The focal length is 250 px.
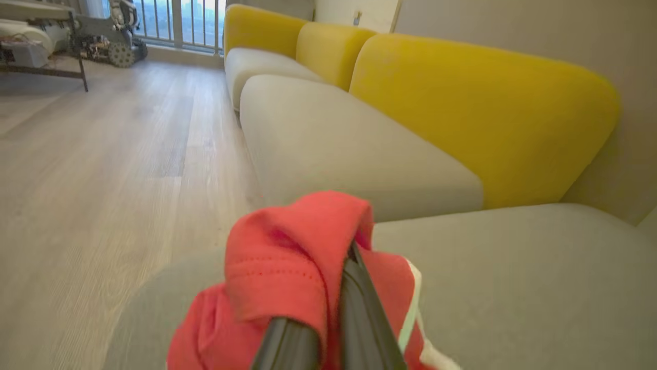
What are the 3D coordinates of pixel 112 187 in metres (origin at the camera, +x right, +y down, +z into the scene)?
(-0.758, 0.011, 0.881)

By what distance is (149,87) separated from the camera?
6.181ft

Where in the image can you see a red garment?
(287, 257)

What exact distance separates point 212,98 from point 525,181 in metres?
2.018

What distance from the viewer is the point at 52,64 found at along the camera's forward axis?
194.1 cm

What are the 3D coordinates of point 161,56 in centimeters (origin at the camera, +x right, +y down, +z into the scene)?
(-181.9, -139.8, 273.6)

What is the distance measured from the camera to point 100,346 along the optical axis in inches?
18.92

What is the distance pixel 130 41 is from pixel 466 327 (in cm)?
318.1

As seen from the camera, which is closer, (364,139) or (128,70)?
(364,139)

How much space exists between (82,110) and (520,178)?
79.82 inches

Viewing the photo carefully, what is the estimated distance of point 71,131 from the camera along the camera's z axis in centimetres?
114.9

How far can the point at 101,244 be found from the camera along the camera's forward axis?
67.8 centimetres

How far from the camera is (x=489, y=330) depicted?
0.260 m

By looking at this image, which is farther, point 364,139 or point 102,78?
point 102,78

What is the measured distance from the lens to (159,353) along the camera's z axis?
0.670ft

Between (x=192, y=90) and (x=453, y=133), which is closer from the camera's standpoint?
(x=453, y=133)

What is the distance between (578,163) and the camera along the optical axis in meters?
0.645

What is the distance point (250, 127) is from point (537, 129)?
0.929 m
